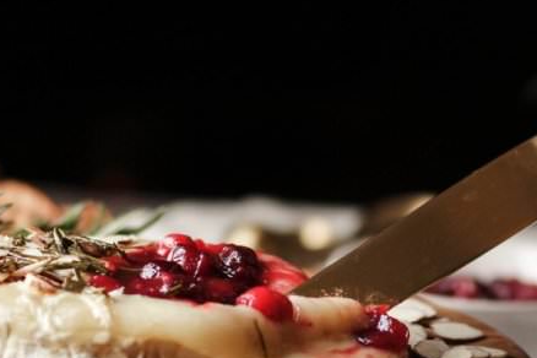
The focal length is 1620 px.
**If I'm looking through this camera, how far away is the cranberry topping at (191, 271) in cm?**
41.8

